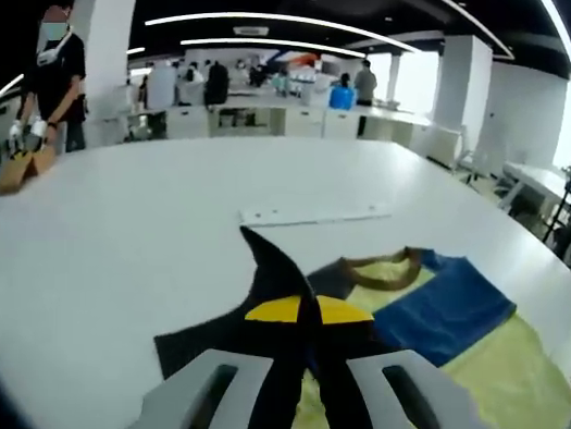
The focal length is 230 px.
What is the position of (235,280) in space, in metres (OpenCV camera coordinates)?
(-0.065, 0.084, 0.283)

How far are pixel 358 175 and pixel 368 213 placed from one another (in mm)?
205

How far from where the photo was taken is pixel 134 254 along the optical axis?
29.8 centimetres

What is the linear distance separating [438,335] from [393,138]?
306.9 centimetres

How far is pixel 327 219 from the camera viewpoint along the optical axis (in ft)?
1.354

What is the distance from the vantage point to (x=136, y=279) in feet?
0.848

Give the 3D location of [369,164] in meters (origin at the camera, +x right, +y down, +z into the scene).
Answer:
(0.264, -0.156, 0.687)

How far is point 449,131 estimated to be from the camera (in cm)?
247.3

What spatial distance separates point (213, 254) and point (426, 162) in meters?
0.862

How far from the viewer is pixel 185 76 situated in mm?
3205

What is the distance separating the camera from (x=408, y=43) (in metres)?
3.944

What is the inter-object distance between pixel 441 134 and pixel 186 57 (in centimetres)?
619.9

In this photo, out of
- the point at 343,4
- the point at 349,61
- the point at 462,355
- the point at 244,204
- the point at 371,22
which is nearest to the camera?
the point at 462,355

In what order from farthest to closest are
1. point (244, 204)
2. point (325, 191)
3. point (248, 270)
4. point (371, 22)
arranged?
point (371, 22) → point (325, 191) → point (244, 204) → point (248, 270)

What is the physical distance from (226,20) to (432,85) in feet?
16.218

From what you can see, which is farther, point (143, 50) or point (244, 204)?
point (143, 50)

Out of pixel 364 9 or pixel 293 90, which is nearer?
pixel 364 9

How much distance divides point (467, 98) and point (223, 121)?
183.19 inches

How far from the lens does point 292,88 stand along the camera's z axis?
4.832m

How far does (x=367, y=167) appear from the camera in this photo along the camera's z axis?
670 mm

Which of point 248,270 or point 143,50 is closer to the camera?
point 248,270

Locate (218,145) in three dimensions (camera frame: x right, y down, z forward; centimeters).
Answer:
(-24.2, -23.9, 76.8)

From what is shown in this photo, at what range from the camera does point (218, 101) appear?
1911 millimetres
